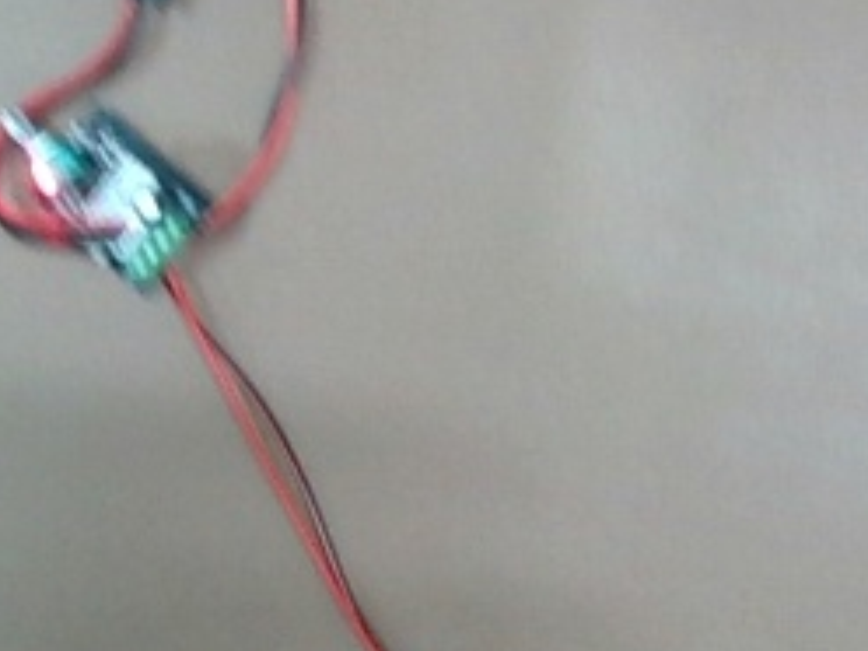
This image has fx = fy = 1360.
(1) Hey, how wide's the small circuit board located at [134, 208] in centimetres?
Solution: 3.3 cm
